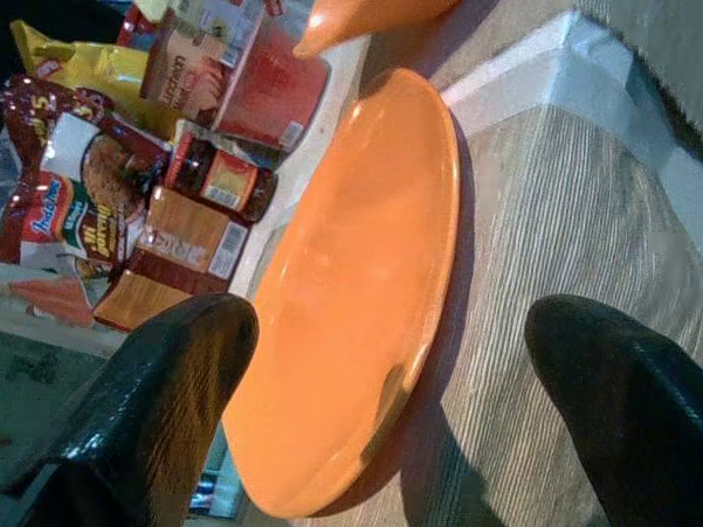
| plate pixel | 349,306 |
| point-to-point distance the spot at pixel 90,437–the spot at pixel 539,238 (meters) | 0.136 |
